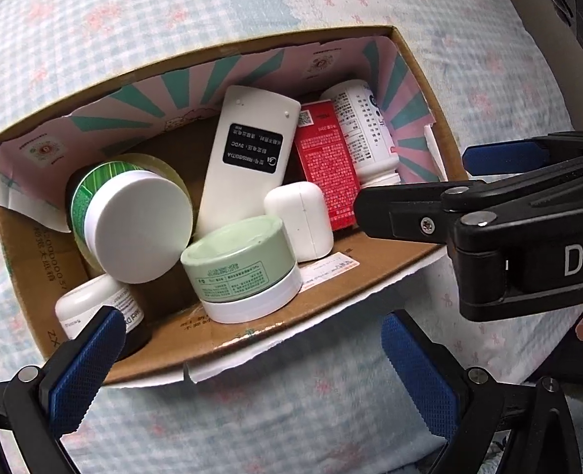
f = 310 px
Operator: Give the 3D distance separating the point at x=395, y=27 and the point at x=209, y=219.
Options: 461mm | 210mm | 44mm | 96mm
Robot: 210mm
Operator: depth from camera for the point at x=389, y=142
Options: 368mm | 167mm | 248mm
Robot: 248mm
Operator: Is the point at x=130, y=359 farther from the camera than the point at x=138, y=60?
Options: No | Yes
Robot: No
